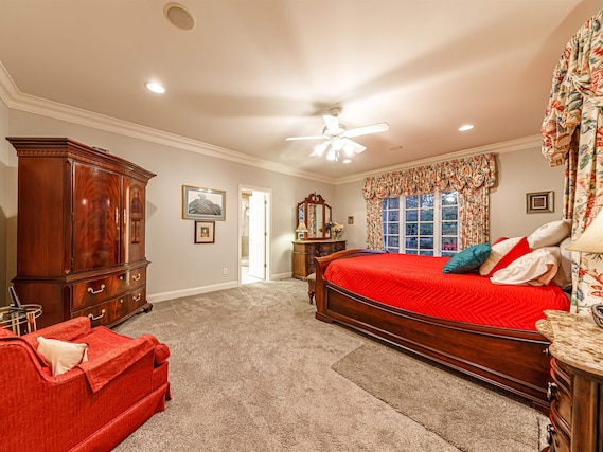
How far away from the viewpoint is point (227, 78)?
220cm

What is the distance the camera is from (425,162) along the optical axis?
4847 mm

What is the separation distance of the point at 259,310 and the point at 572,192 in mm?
3284

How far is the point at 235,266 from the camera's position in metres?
4.46

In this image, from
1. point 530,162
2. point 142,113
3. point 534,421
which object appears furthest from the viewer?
point 530,162

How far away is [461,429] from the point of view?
1.42 m

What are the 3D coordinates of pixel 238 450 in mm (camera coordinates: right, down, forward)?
(-341, 1208, 1220)

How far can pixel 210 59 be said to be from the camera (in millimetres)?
1958

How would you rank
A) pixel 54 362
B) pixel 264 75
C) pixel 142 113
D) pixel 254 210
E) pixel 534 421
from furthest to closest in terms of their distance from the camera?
pixel 254 210, pixel 142 113, pixel 264 75, pixel 534 421, pixel 54 362

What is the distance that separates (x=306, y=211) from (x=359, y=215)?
4.56 feet

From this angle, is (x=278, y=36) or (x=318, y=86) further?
(x=318, y=86)

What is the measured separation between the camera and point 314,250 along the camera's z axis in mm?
5351

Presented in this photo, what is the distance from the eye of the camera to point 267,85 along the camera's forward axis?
7.55 feet

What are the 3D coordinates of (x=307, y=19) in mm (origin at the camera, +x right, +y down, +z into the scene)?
(38, -1448, 1617)

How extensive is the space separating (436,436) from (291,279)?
4.03 metres

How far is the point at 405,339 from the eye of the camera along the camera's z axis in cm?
223

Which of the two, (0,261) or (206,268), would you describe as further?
(206,268)

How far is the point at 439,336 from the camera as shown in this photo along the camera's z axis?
2026mm

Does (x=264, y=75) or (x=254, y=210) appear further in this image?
(x=254, y=210)

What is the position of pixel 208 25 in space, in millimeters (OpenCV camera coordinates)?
(-686, -1460, 1638)

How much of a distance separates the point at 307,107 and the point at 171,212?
8.59 feet

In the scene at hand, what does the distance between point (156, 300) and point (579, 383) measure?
413 centimetres

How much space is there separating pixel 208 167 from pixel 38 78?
7.05 feet
